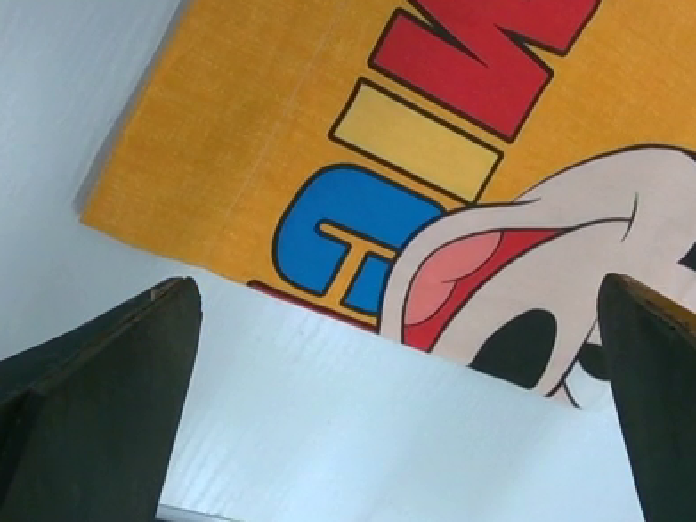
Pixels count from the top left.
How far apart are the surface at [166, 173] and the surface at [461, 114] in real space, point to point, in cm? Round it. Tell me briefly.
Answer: The distance separating the surface at [166, 173] and the surface at [461, 114] is roughly 12 cm.
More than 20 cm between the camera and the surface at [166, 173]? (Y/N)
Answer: Y.
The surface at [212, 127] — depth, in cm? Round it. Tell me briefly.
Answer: The camera sees the surface at [212, 127] at a depth of 26 cm.
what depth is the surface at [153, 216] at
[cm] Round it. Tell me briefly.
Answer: In this image, the depth of the surface at [153, 216] is roughly 27 cm.
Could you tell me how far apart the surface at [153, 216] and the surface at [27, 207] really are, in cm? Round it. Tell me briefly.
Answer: The real-world distance between the surface at [153, 216] and the surface at [27, 207] is approximately 4 cm.
